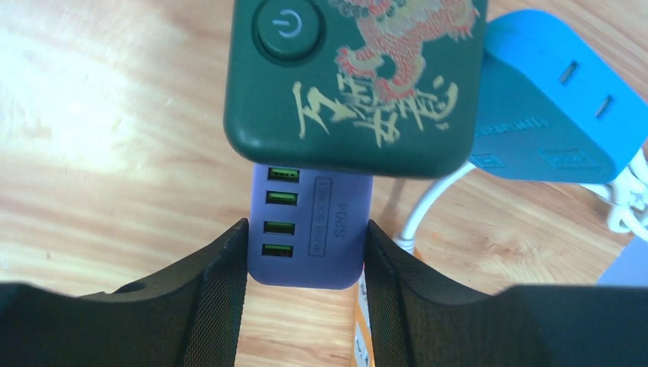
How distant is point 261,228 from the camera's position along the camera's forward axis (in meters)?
0.124

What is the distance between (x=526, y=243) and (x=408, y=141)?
228 millimetres

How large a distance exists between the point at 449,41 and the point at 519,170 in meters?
0.079

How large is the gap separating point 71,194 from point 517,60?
0.213 m

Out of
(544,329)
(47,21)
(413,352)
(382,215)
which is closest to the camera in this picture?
(544,329)

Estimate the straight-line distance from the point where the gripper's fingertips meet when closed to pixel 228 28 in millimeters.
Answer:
104

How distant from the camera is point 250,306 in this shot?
0.225 metres

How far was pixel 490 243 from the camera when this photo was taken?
0.239 metres

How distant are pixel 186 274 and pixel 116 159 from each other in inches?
4.88

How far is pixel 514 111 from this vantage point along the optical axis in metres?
0.090

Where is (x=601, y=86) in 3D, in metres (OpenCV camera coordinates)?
(0.067, -0.023, 0.077)

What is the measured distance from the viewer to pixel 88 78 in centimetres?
16.0

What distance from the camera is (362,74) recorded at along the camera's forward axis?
2.60 inches

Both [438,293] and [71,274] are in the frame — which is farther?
[71,274]

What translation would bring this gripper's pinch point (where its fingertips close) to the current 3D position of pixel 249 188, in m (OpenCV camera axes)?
(-0.036, -0.016, 0.045)

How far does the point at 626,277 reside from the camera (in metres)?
0.278

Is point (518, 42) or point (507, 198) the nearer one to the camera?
point (518, 42)

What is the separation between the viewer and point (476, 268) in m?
0.246

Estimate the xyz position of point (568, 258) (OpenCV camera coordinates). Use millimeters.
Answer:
(196, 61, 258)

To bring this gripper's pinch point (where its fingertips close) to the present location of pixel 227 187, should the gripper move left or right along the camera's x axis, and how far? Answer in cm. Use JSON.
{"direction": "left", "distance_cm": 4.9}

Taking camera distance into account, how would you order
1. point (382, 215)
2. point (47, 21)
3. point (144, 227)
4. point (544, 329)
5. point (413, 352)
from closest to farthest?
point (544, 329)
point (413, 352)
point (47, 21)
point (144, 227)
point (382, 215)

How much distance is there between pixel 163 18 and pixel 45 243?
14.3 centimetres

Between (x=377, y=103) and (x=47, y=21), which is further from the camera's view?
(x=47, y=21)

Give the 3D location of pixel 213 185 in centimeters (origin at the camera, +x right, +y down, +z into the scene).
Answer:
(-6.2, 0.2, 19.0)

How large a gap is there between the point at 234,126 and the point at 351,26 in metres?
0.031

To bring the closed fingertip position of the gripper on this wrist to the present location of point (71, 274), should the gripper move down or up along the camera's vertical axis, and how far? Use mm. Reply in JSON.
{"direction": "down", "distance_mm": 36}

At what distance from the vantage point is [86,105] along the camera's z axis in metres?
0.165
